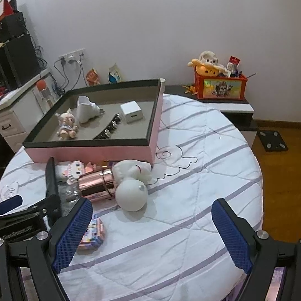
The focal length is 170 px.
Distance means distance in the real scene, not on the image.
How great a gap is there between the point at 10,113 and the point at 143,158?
3.536 ft

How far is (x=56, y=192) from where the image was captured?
219mm

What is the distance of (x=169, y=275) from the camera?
161mm

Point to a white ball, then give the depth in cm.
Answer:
(132, 195), 21.1 cm

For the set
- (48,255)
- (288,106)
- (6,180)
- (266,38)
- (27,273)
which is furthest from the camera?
(288,106)

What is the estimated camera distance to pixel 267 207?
0.87 metres

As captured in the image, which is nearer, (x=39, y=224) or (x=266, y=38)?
(x=39, y=224)

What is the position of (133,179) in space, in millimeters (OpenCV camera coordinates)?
(-23, 39, 223)

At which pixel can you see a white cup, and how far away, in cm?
[86, 109], 37.8 cm

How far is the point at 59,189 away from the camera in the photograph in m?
0.26

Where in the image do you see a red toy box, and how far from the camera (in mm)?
(219, 87), 964 mm

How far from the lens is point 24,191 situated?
274 mm

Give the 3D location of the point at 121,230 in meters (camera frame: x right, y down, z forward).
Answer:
(-0.040, 0.108, 0.211)

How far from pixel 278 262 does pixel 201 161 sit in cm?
23.0

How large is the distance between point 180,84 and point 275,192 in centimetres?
106.0

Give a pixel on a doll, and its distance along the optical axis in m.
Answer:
[67,127], 0.351 m

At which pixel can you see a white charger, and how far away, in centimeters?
(131, 111), 36.9 centimeters

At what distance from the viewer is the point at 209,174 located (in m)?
0.26

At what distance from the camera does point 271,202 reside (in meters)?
0.89

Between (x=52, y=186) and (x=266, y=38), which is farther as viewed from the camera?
(x=266, y=38)

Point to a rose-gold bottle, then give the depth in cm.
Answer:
(98, 184), 23.1 cm

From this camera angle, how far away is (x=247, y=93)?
3.943ft

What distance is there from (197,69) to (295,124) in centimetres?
132.0
